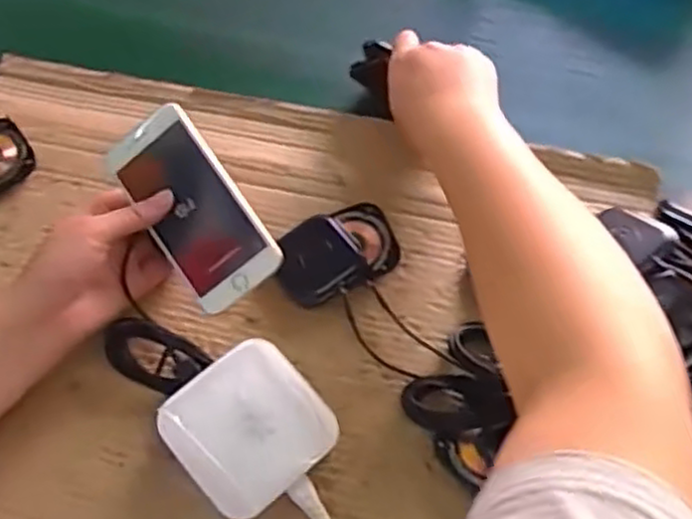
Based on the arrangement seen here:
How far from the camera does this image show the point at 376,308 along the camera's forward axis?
510mm

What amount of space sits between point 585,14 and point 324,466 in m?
0.481

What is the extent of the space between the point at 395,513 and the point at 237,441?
10.7 centimetres

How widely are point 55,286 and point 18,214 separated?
0.135m

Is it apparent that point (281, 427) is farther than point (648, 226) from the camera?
No

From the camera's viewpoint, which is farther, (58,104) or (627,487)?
(58,104)

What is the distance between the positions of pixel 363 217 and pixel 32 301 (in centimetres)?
23.1

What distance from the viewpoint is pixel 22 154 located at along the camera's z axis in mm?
570

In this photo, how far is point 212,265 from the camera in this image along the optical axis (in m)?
0.481

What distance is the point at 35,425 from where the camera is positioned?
475mm

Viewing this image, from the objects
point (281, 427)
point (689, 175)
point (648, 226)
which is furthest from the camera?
point (689, 175)

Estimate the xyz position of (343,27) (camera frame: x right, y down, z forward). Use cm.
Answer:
(-0.2, -20.9, 66.2)

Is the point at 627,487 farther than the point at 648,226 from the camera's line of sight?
No

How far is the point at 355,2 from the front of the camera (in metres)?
0.666

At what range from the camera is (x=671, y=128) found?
2.040 feet

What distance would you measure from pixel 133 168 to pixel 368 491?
26.4cm

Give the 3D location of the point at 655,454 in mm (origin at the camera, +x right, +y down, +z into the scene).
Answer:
(120, 76, 283)

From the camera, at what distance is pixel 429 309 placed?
1.688 ft

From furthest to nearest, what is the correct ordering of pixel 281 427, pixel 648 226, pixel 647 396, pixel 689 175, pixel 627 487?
pixel 689 175 → pixel 648 226 → pixel 281 427 → pixel 647 396 → pixel 627 487

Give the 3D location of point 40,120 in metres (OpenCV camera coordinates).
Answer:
(-0.250, -0.114, 0.596)

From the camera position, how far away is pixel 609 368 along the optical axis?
0.298 metres

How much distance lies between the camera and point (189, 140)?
0.489 meters

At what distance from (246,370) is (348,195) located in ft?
0.550
